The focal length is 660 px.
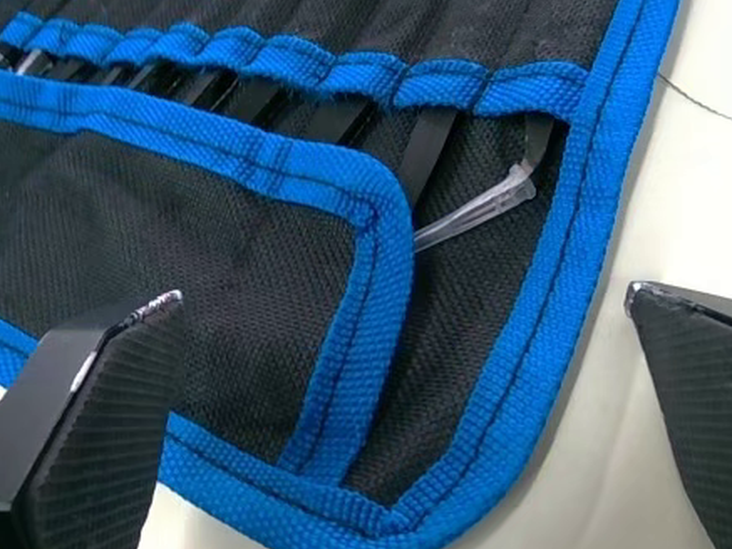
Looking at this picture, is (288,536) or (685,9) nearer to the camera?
(288,536)

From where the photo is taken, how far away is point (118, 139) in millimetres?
143

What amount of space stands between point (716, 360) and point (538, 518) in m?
0.034

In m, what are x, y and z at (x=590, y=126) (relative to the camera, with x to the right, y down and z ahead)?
(0.036, -0.024, 0.106)

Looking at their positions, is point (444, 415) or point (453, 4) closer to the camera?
point (444, 415)

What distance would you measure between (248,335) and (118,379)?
0.117ft

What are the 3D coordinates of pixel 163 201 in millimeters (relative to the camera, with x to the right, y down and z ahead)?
(-41, -15, 131)

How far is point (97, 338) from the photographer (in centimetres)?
7.3

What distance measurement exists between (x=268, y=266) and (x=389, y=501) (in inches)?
1.80

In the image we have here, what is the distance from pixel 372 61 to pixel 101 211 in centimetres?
6.4

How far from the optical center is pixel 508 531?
9.6 cm

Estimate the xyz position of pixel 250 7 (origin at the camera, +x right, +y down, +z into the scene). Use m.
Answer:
(-0.027, -0.062, 0.150)

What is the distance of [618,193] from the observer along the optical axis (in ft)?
0.344

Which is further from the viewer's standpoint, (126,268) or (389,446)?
(126,268)

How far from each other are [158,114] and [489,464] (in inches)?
3.91

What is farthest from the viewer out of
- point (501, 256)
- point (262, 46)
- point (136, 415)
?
point (262, 46)

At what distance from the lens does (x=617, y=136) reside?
0.106 m

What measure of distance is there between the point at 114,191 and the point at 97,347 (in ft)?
0.243

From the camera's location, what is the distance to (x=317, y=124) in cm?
13.0

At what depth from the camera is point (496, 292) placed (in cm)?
10.3

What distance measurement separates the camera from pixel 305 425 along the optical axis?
10.1 centimetres

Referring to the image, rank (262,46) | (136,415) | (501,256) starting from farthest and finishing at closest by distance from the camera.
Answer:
(262,46) → (501,256) → (136,415)

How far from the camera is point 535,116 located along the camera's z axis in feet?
0.358
